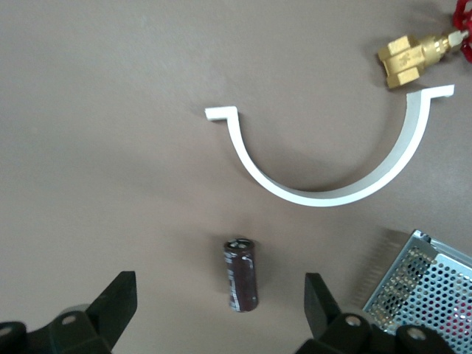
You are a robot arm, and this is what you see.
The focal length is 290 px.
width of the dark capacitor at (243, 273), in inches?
Around 1 inch across.

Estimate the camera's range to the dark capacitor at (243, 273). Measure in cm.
Its depth is about 26 centimetres.

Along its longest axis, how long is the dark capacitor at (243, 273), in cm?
7 centimetres, roughly.

